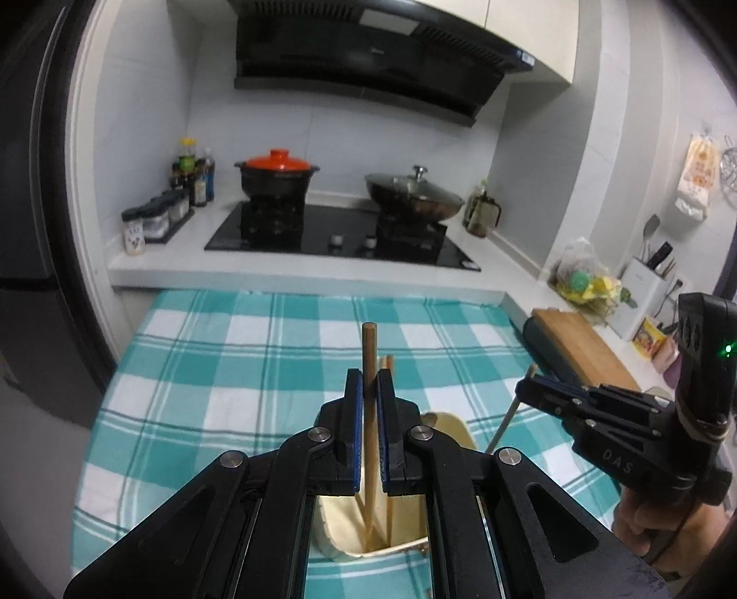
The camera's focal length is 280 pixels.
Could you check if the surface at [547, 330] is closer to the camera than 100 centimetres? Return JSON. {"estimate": true}
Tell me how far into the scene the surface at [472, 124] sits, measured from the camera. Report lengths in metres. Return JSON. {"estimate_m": 0.896}
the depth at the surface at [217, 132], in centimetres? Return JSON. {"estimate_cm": 80.5}
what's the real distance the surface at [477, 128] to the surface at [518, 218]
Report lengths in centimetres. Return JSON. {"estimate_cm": 43.2}
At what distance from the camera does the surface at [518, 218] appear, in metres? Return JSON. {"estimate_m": 0.936}
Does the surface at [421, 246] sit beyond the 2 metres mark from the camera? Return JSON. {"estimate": false}
